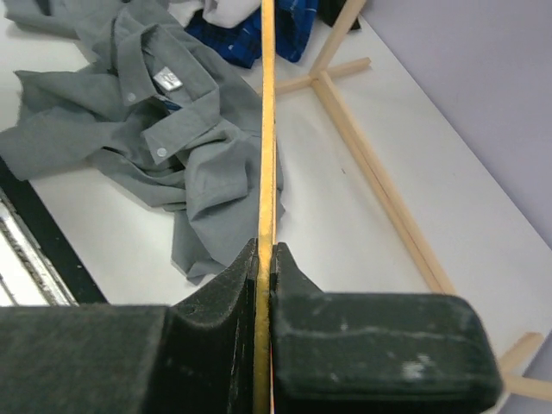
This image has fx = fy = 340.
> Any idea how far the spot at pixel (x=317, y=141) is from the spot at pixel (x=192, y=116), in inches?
The distance of the spot at pixel (x=317, y=141) from the spot at pixel (x=192, y=116) is about 9.5 inches.
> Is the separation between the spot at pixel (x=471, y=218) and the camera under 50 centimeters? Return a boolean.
false
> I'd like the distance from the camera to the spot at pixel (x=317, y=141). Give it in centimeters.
The camera sees the spot at pixel (x=317, y=141) at a depth of 60.1 centimeters.
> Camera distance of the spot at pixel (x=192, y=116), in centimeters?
Along the camera's viewing axis, the spot at pixel (x=192, y=116) is 43.6 centimeters out.
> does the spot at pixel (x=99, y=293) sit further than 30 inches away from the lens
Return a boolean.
false
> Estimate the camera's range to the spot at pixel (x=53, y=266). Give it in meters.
The spot at pixel (x=53, y=266) appears at a camera distance of 0.433 meters.
